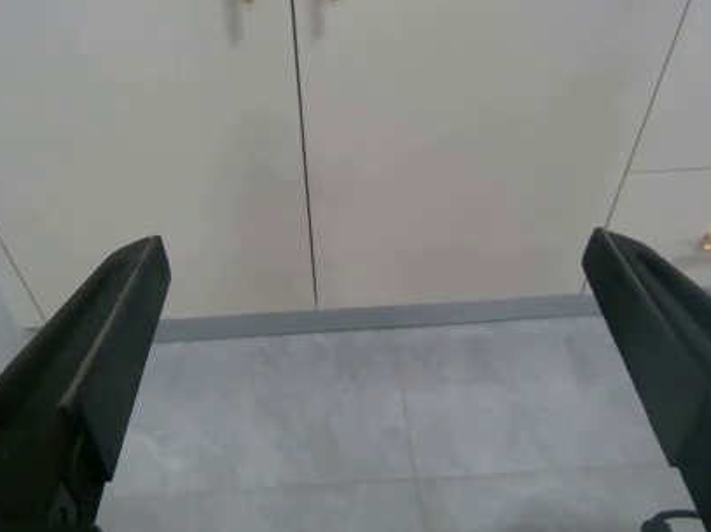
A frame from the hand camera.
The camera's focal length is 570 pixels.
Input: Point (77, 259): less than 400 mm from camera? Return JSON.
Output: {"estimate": false}
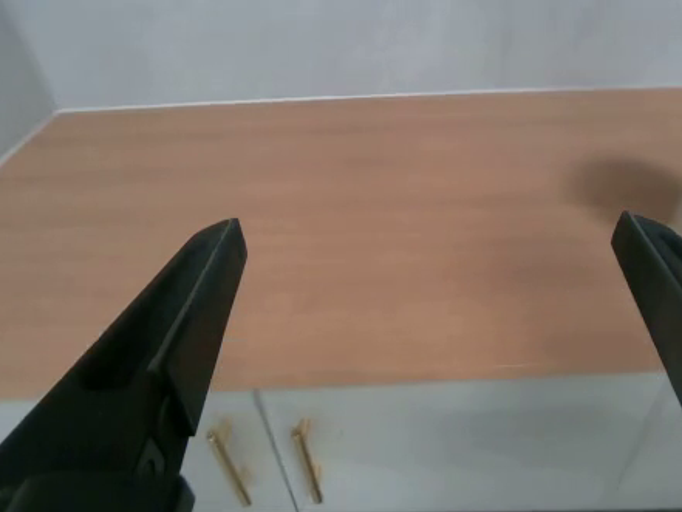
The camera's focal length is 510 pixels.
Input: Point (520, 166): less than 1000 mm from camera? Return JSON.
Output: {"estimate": true}
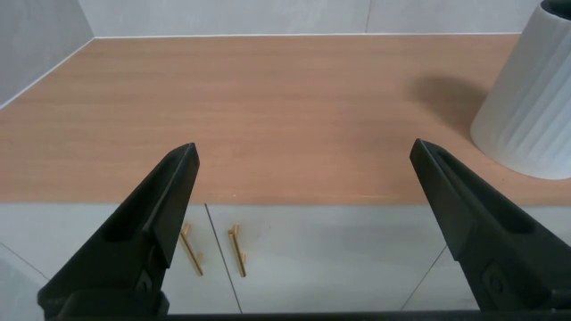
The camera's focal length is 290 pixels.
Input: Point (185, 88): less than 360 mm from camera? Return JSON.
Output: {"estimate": false}
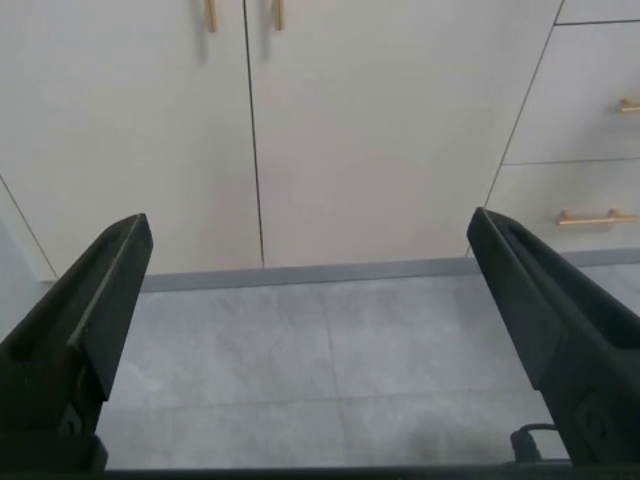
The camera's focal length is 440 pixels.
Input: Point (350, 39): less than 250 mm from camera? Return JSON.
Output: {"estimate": false}
